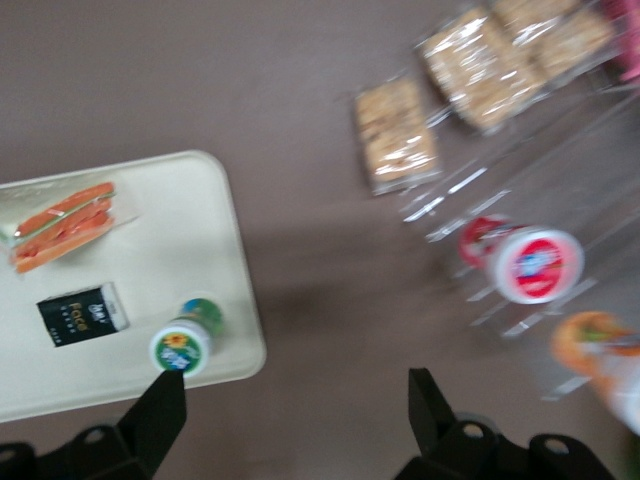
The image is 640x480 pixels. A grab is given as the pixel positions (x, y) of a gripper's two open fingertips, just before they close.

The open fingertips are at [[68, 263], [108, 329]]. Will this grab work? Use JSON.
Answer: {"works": false, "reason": "blocked"}

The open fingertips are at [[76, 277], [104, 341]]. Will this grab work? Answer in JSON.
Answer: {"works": true}

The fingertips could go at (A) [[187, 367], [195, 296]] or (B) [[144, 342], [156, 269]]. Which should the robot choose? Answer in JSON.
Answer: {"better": "A", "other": "slips"}

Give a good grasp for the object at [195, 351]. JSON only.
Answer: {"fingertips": [[156, 316], [222, 354]]}

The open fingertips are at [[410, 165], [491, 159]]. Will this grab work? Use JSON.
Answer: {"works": false, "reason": "finger_hits_object"}

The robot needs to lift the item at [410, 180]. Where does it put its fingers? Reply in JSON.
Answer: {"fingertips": [[351, 142], [435, 127]]}

